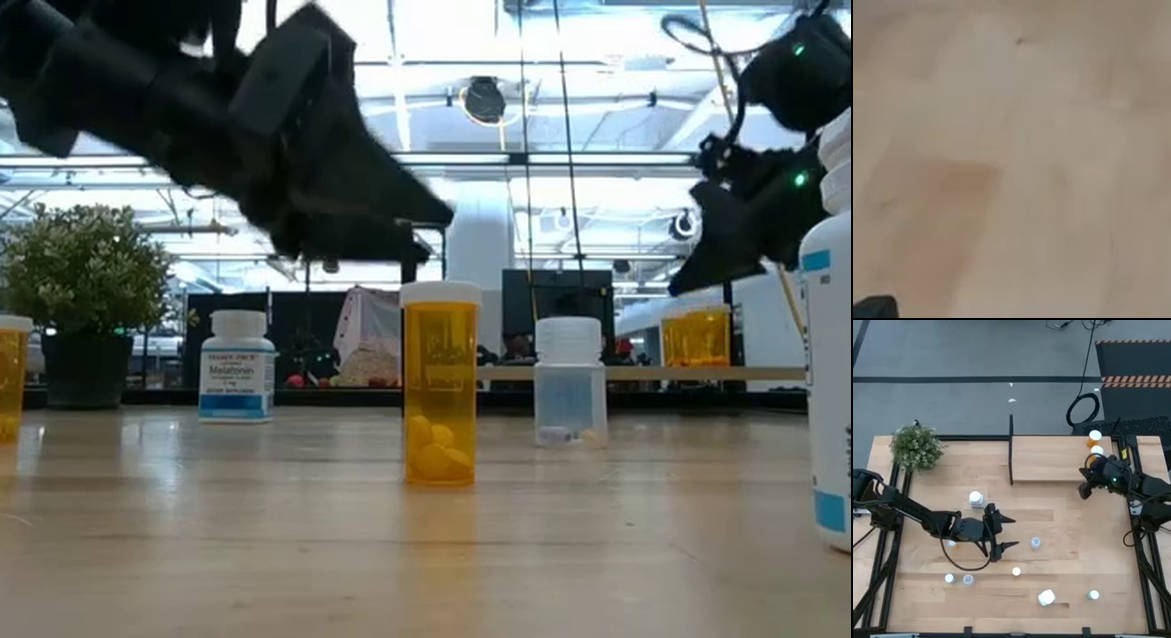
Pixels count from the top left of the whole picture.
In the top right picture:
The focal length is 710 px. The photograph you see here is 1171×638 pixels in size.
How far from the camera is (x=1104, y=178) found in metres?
0.277

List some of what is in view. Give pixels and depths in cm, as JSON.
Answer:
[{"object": "bench", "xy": [1069, 99], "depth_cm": 31.5}]

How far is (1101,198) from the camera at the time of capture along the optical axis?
26.8 centimetres

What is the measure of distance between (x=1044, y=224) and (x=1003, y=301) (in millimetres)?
38

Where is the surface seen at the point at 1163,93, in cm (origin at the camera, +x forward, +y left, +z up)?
(31.8, -6.8, 2.9)

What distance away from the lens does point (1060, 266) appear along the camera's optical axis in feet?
0.796

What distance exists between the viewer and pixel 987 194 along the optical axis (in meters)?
0.271

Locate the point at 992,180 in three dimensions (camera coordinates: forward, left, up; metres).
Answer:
(0.277, 0.007, -0.009)

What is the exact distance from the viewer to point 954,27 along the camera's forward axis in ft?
1.187

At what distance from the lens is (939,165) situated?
0.284 metres

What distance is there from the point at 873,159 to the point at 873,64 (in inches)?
2.64

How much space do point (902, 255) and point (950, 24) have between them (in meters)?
0.153

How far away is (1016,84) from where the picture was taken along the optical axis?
324 millimetres

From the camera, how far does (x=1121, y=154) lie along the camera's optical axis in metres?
0.287
